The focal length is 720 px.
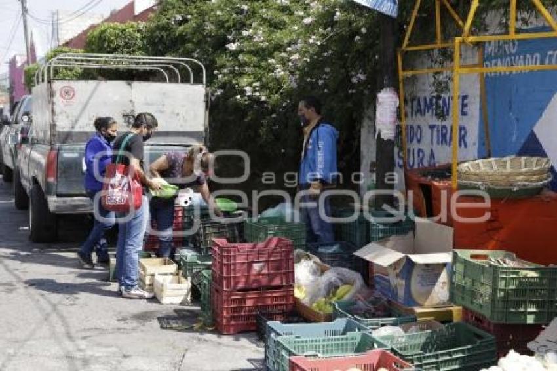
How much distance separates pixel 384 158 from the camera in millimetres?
8289

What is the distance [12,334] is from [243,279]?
204 centimetres

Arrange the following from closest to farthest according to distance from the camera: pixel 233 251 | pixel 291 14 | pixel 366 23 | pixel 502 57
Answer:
pixel 233 251 → pixel 502 57 → pixel 366 23 → pixel 291 14

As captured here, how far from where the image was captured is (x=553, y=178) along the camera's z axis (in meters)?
6.78

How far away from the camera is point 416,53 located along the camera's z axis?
30.0 ft

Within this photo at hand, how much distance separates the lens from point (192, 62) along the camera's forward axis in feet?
51.2

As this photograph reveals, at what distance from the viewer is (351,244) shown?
7.78 m

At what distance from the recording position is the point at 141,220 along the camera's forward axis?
7547 millimetres

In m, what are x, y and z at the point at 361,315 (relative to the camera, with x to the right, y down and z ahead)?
(0.65, 1.02, 5.70)

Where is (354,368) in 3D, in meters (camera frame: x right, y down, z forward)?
(0.43, 1.02, 4.04)

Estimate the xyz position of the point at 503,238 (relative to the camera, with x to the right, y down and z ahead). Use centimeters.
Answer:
(185, 44, 595)

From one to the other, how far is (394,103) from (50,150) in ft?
15.2

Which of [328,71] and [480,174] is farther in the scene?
[328,71]

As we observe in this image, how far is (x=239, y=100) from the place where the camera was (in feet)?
43.0

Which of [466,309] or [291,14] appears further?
[291,14]

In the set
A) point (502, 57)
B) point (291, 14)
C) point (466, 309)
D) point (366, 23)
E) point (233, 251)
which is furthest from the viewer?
point (291, 14)

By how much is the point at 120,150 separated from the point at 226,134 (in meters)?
7.32

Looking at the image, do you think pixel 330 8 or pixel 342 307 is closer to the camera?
pixel 342 307

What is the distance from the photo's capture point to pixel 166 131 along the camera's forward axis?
10.6 m

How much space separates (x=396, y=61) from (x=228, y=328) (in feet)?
11.9

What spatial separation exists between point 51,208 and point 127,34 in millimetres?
10747

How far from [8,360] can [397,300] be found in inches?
124

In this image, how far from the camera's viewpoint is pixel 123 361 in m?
5.59
